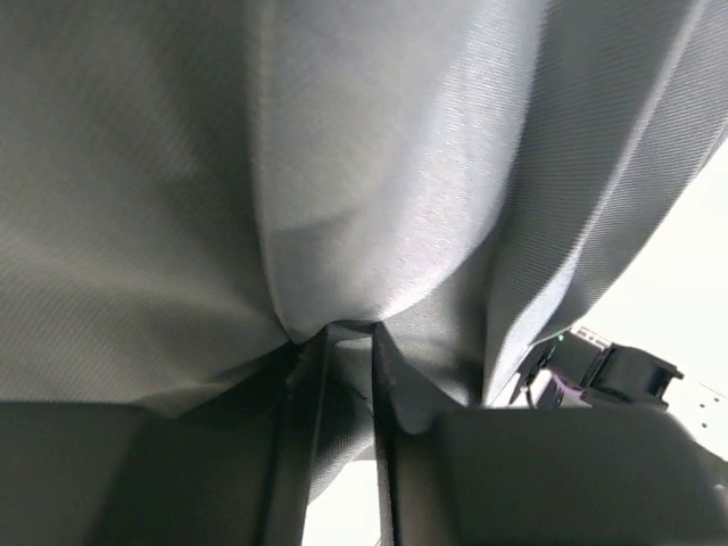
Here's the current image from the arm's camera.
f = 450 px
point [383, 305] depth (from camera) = 14.4 centimeters.
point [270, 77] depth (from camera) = 9.0 centimeters.
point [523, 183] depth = 14.6 centimeters.
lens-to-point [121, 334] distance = 9.8 centimeters.
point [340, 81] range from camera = 9.9 centimeters.
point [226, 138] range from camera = 9.3 centimeters.
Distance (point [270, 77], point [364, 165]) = 3.2 centimeters.
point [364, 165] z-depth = 11.3 centimeters.
